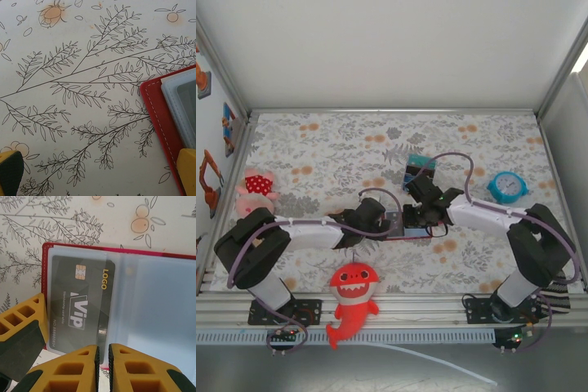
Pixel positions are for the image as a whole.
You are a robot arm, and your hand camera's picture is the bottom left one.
Alignment to the dark card at pixel 82,306, two components please: lateral and vertical.
-> 1.8 cm to the left and 0.3 cm up
What is the separation between the fingertips and the holder at pixel 168,319?
A: 16.9 cm B: 5.7 cm C: 9.8 cm
-> B
Tell me the along-axis distance from the gripper's tips to the dark card at pixel 82,306.
A: 4.7 cm B: 7.1 cm
-> A
